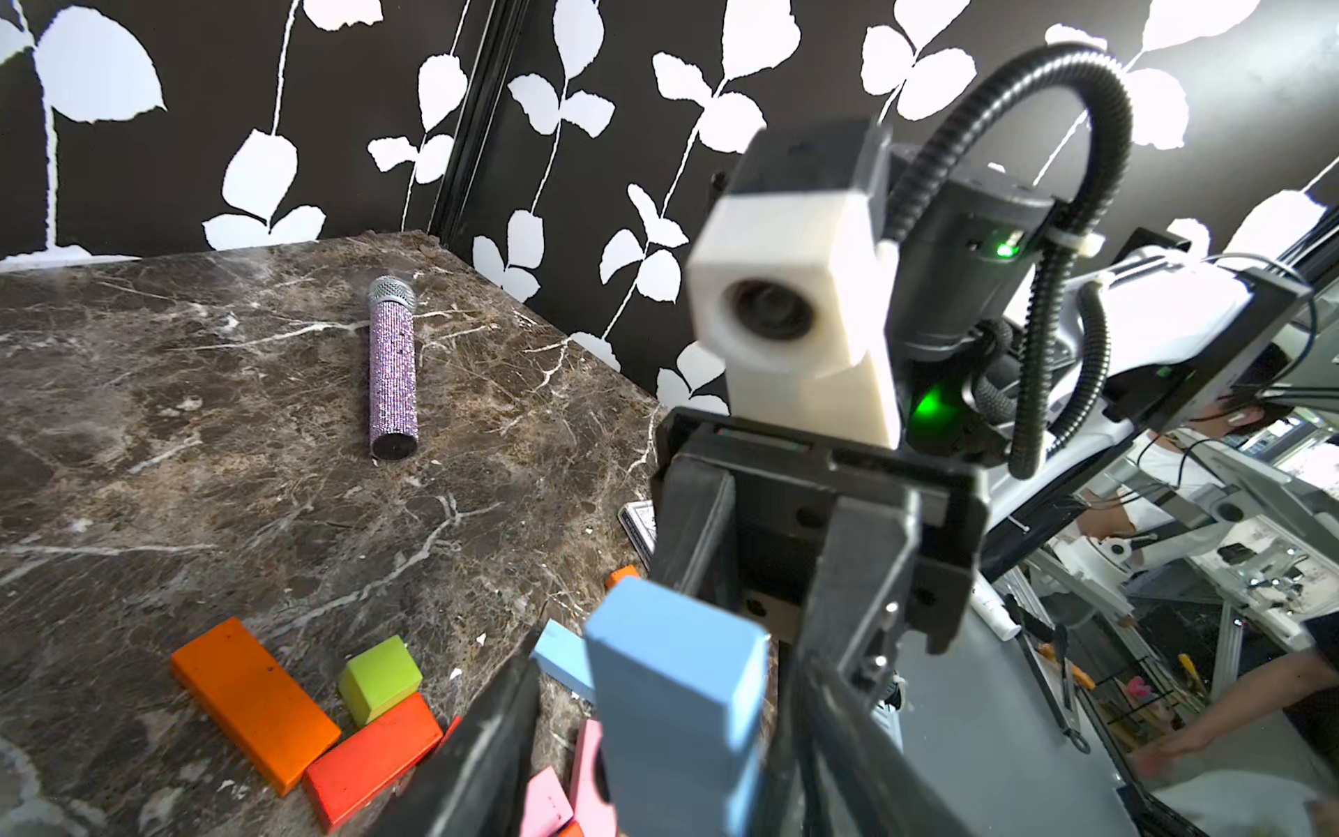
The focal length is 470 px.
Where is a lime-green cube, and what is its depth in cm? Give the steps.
Pixel: (379, 678)
Opposite edges: (362, 653), (394, 706)
Size in pixels = √((394 - 362)² + (706 - 653)²) = 62 px
Real size ≈ 3.4 cm
Depth = focal length × real size / size in pixels = 470 × 3.4 / 62 = 25.8 cm
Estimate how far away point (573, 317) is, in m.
0.825
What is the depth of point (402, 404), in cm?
42.0
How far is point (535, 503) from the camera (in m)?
0.466
